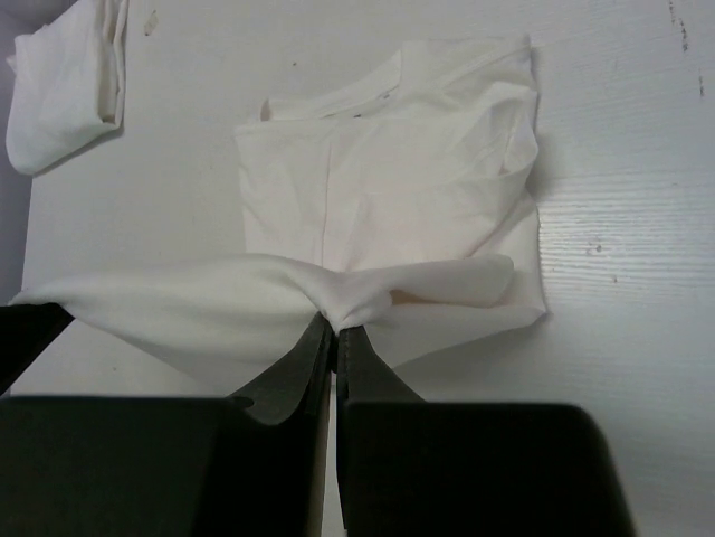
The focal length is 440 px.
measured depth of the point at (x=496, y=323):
25.9 cm.
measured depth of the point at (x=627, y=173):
28.3 cm.
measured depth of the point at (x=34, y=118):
60.7 cm.
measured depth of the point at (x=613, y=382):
27.5 cm.
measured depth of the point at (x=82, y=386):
55.7 cm.
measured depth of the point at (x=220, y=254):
45.5 cm.
